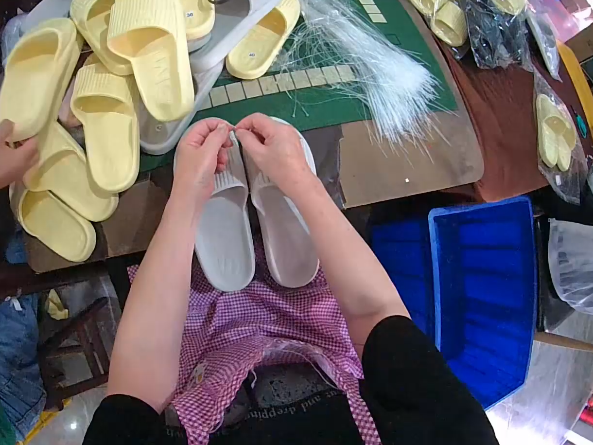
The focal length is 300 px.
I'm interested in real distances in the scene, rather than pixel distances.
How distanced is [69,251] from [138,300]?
0.26 meters

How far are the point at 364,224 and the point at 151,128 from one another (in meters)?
0.83

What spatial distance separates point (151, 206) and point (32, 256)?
27.6 centimetres

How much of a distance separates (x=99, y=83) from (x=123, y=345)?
0.38 meters

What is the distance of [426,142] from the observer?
0.53m

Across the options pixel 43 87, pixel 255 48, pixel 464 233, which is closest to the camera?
pixel 43 87

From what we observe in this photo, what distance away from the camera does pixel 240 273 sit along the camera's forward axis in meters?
0.46

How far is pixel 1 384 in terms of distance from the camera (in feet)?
0.98

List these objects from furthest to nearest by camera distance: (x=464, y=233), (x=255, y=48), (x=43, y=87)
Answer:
(x=464, y=233) > (x=255, y=48) > (x=43, y=87)

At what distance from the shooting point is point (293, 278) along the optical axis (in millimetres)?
469

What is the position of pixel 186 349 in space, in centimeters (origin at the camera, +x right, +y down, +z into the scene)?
(-17.4, 20.7, 42.9)

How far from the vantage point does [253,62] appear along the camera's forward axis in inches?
18.89

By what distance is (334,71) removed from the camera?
1.702 feet

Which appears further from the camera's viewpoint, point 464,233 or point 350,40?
point 464,233

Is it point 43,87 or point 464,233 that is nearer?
point 43,87

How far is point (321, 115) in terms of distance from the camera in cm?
50.5

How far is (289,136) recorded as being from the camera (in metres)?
0.37

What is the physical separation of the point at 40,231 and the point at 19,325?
236 mm

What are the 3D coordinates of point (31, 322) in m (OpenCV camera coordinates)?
(-0.568, 0.217, 0.428)

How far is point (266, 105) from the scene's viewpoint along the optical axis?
0.51m

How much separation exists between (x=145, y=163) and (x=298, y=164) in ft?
0.89

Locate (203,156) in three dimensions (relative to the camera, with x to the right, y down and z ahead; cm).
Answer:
(-11.6, -8.5, 35.7)
